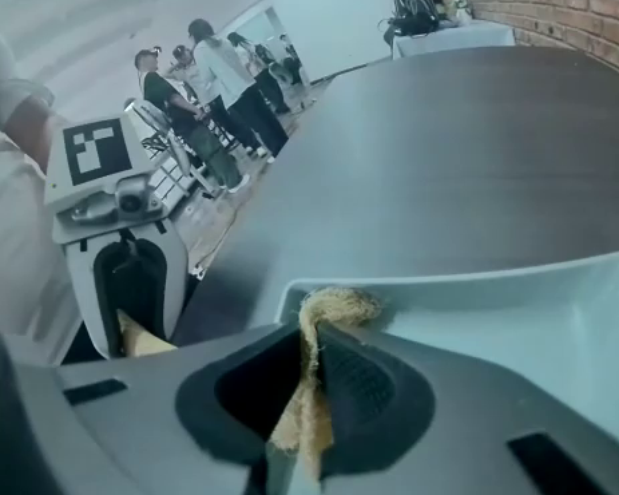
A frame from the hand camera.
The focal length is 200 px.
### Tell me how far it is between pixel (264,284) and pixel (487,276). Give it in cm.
17 cm

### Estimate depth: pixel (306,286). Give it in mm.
128 mm

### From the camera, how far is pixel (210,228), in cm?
191 cm

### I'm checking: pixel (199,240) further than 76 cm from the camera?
yes

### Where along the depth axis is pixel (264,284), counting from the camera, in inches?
7 in

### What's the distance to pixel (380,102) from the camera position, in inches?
11 in

